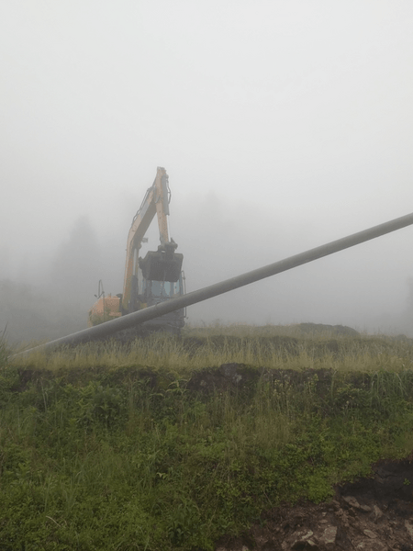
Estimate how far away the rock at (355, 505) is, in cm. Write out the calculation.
Edges: (343, 497), (369, 512)
Actual size ≈ 32.7 cm
Apparent size = sqrt((369 - 343)^2 + (512 - 497)^2) = 30 px
Focal length ≈ 380 px
Depth = focal length * actual size / apparent size = 380 * 32.7 / 30 = 414.2 cm
